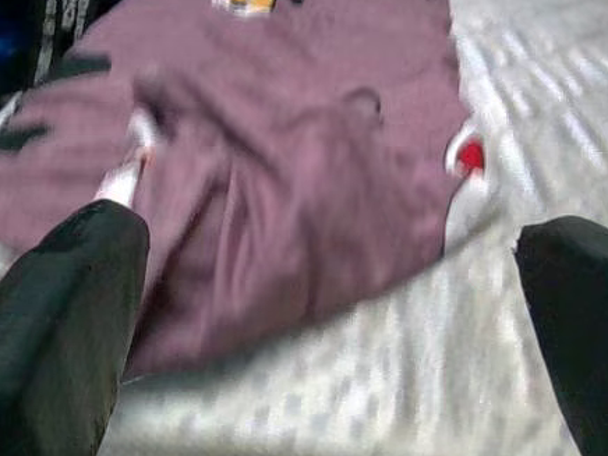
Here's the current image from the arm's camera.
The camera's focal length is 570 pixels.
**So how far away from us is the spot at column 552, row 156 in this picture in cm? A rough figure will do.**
50 cm

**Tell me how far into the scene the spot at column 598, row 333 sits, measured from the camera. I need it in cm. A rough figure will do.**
8 cm

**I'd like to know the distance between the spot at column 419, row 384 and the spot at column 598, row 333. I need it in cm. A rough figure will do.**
23 cm

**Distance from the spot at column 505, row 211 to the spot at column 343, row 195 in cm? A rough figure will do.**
17 cm

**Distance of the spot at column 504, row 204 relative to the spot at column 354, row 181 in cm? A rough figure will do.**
16 cm

